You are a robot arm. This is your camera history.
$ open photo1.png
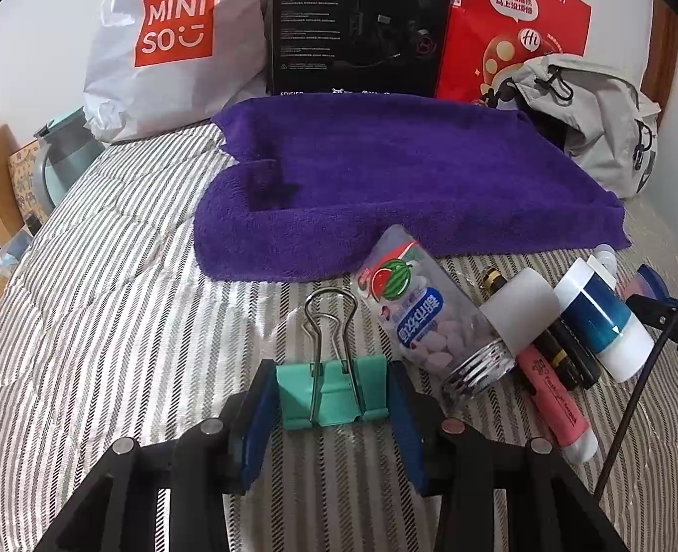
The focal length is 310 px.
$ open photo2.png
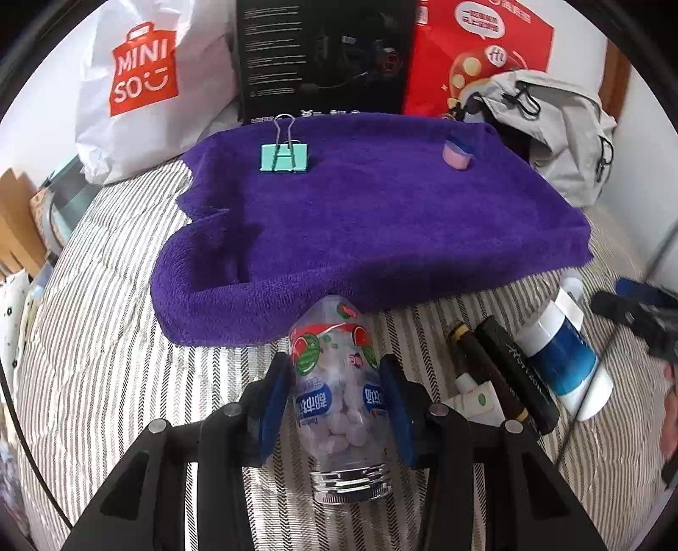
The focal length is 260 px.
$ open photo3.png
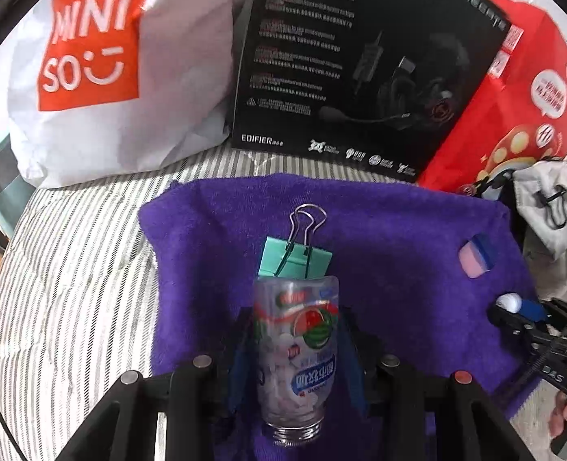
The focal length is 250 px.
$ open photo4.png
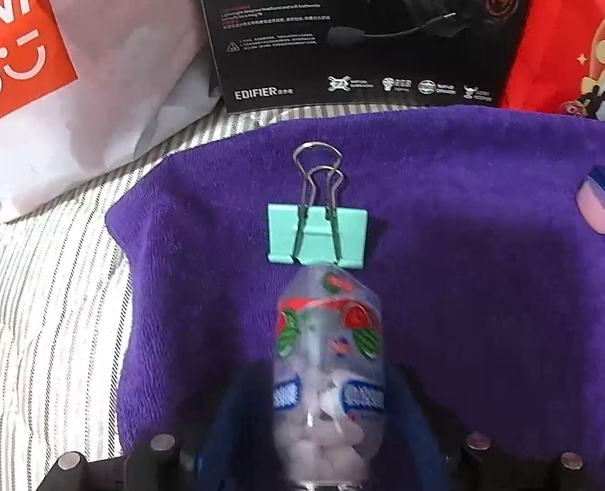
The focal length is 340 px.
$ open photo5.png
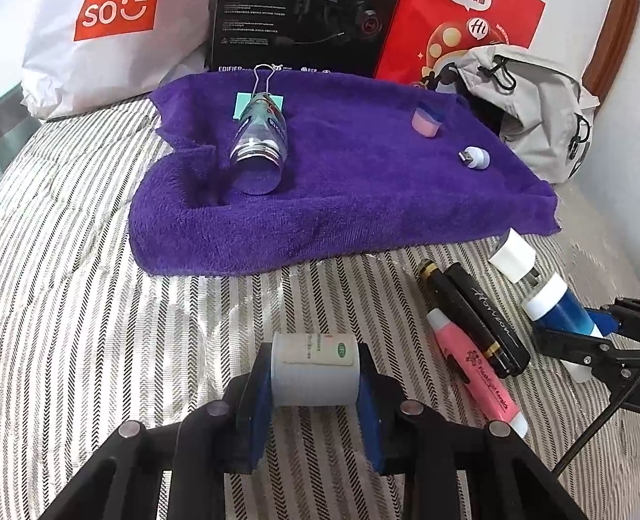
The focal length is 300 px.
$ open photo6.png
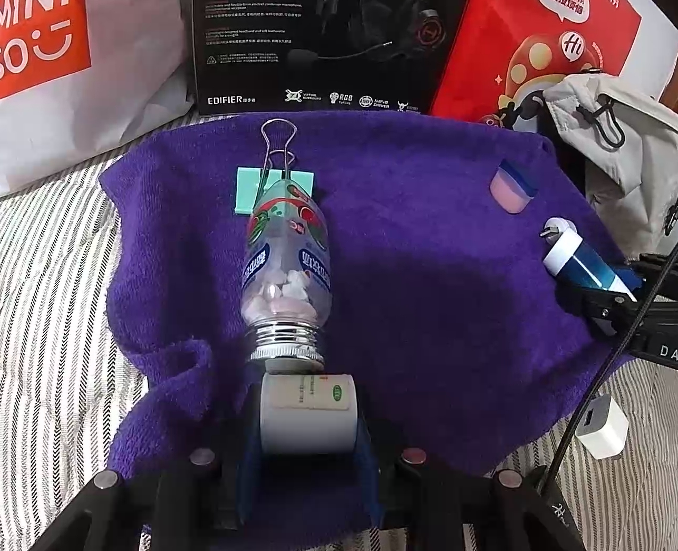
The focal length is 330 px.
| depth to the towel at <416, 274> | 0.170 meters. |
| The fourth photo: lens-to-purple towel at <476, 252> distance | 0.146 meters. |
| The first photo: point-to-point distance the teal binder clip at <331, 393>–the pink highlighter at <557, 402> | 0.104 meters. |
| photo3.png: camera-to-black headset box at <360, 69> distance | 0.163 meters. |
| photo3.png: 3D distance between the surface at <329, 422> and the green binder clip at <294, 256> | 0.103 meters. |
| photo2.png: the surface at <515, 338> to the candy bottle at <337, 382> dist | 0.116 meters. |
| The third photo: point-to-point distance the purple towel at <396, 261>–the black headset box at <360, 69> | 0.158 meters. |
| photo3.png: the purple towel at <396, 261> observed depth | 0.183 meters. |
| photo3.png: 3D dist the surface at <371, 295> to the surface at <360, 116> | 0.152 meters. |
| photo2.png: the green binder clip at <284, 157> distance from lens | 0.202 meters. |
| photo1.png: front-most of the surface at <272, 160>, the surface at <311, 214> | The surface at <311, 214>. |
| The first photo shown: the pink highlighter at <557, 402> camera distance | 0.104 meters. |
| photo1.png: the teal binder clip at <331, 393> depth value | 0.107 meters. |
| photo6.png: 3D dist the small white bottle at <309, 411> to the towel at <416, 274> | 0.104 meters. |
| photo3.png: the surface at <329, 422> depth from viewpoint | 0.109 meters. |
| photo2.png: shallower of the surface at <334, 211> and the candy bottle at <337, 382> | The candy bottle at <337, 382>. |
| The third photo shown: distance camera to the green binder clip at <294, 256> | 0.149 meters. |
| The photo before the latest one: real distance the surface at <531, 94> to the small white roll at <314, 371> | 0.404 meters. |
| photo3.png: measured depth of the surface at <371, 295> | 0.162 meters. |
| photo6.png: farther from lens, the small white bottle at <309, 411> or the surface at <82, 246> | The surface at <82, 246>. |
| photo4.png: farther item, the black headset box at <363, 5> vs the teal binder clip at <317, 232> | The black headset box. |
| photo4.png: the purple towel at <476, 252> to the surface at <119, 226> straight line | 0.169 meters. |
